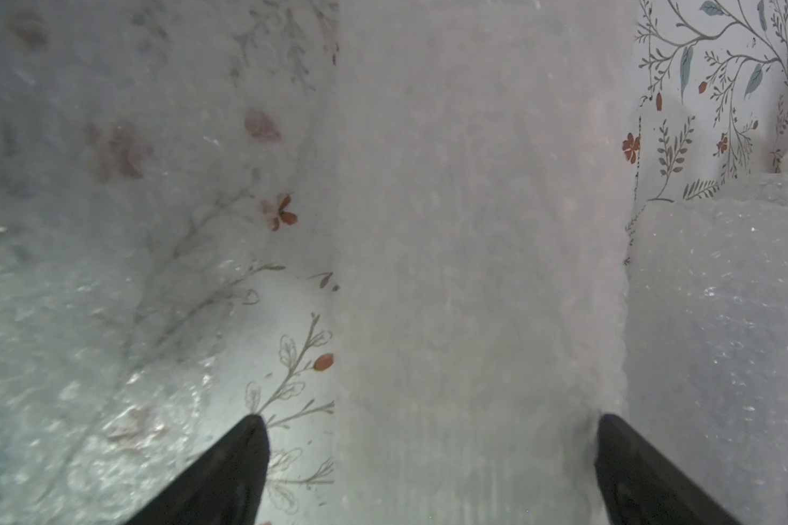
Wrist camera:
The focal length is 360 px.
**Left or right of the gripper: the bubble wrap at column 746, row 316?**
right

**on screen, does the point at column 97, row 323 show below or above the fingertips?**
above

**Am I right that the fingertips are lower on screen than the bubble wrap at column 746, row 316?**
yes

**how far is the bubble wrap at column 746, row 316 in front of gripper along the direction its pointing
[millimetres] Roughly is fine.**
68 mm

